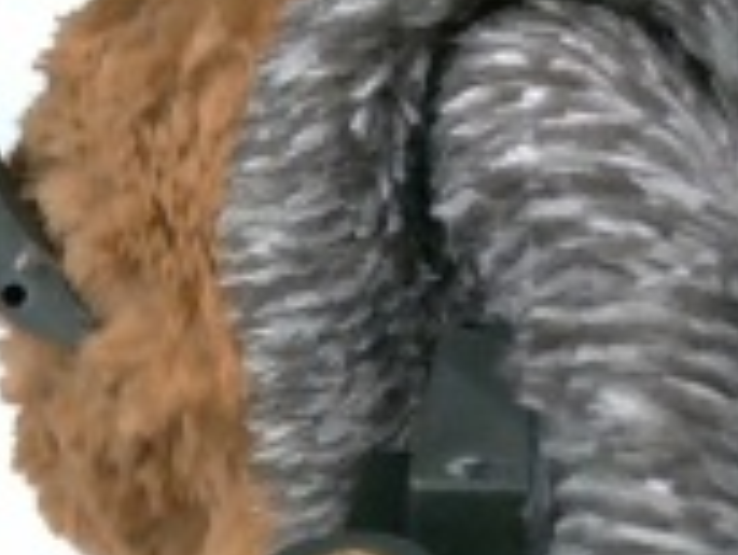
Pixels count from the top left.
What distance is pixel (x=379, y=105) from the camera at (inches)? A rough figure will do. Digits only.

4

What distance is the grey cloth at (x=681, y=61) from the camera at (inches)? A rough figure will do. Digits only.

3

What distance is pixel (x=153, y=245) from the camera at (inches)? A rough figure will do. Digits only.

6

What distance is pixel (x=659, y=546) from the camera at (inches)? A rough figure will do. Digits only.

3

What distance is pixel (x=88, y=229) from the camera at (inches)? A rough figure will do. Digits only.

6

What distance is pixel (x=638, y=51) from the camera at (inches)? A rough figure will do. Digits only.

3

